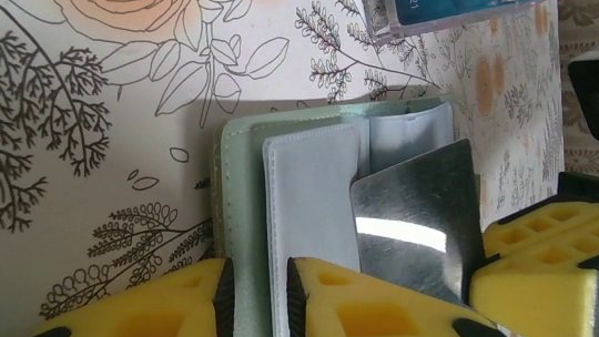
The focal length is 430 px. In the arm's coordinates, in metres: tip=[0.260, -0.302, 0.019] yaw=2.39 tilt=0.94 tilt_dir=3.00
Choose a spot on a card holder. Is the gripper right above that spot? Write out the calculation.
Card holder: at (240, 173)
Where the gripper would land: (238, 270)
Gap right in the picture ≈ 0.002 m
Gap up in the picture ≈ 0.023 m
Picture right, in the arm's axes = (cos(yaw), sin(yaw)) = (cos(2.39), sin(2.39)) = (-0.731, 0.683)
Picture up, in the arm's axes = (-sin(yaw), cos(yaw)) = (-0.683, -0.731)
Move = gap right × picture right + gap up × picture up = 0.002 × (-0.731, 0.683) + 0.023 × (-0.683, -0.731) = (-0.017, -0.015) m
Goal = tip + move = (0.260, -0.302) + (-0.017, -0.015) = (0.243, -0.317) m
Length of the move = √((-0.017)² + (-0.015)²) = 0.023 m
Lined up (within 0.02 m)? 0.023 ≥ 0.02, so no
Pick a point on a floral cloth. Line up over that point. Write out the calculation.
Floral cloth: at (60, 217)
Where the gripper would land: (238, 270)
Gap right in the picture ≈ -0.037 m
Gap up in the picture ≈ 0.018 m
Picture right, in the arm's axes = (cos(yaw), sin(yaw)) = (cos(2.39), sin(2.39)) = (-0.731, 0.683)
Picture up, in the arm's axes = (-sin(yaw), cos(yaw)) = (-0.683, -0.731)
Move = gap right × picture right + gap up × picture up = -0.037 × (-0.731, 0.683) + 0.018 × (-0.683, -0.731) = (0.015, -0.038) m
Goal = tip + move = (0.260, -0.302) + (0.015, -0.038) = (0.275, -0.340) m
Length of the move = √(0.015² + (-0.038)²) = 0.041 m
Already lined up (within 0.02 m)? 0.041 ≥ 0.02, so no
